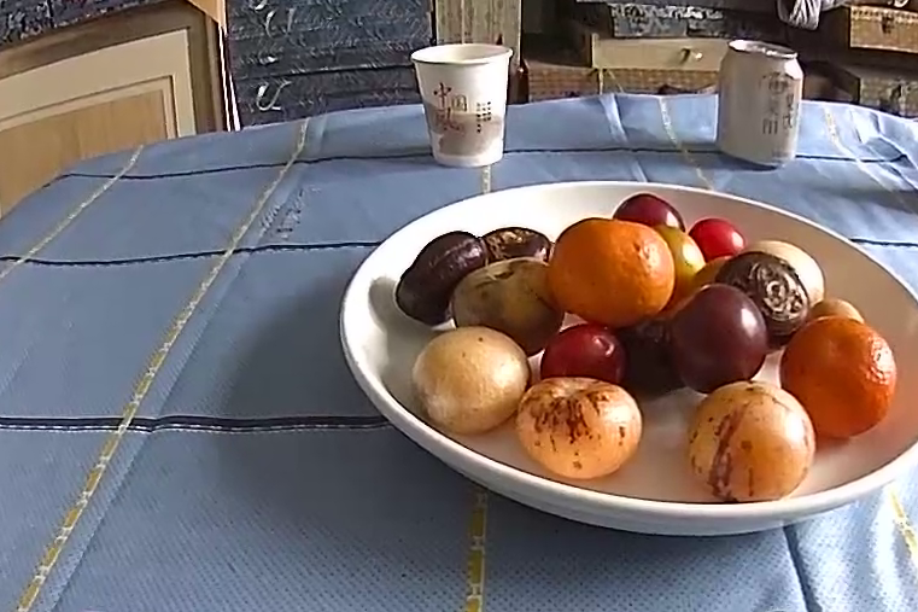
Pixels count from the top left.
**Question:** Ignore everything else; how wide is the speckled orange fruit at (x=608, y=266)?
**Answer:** Somewhere near 46mm.

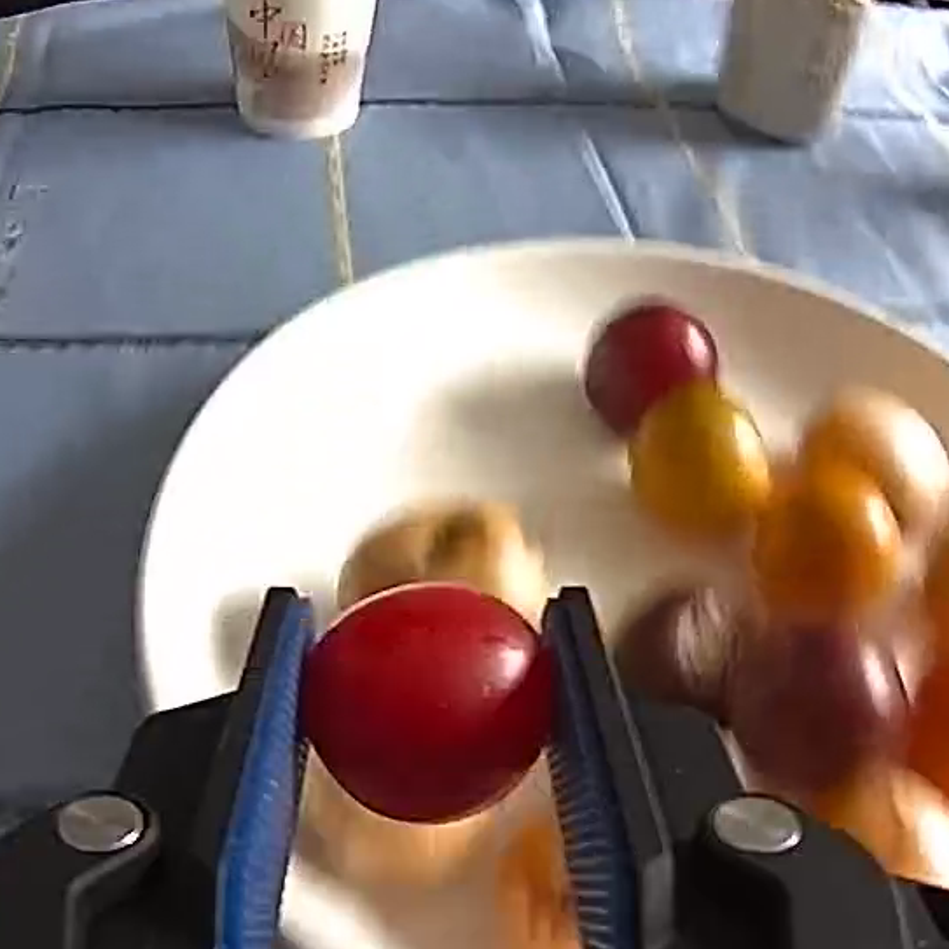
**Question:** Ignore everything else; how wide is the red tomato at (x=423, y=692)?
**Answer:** Somewhere near 26mm.

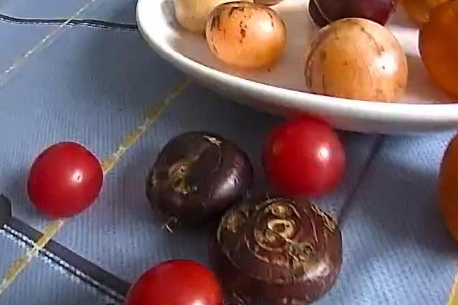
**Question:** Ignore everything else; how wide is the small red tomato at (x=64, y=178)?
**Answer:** Somewhere near 33mm.

